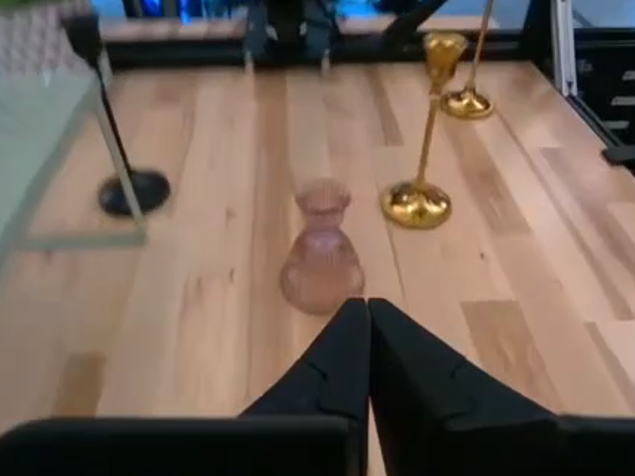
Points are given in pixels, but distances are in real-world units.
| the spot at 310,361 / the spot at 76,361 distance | 33.0 centimeters |
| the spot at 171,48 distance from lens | 71.2 centimeters |
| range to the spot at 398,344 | 8.1 centimeters |
